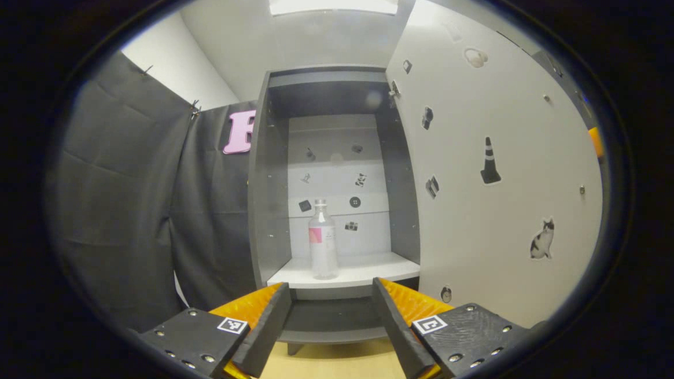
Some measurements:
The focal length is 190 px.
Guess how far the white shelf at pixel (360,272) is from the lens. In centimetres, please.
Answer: 44.0 centimetres
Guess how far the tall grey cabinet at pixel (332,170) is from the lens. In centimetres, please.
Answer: 71.6 centimetres
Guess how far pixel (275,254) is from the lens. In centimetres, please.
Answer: 46.1 centimetres
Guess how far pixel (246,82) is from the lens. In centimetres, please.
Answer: 206.8 centimetres
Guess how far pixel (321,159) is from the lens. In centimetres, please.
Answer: 72.7 centimetres
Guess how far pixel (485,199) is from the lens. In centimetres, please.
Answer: 18.7 centimetres
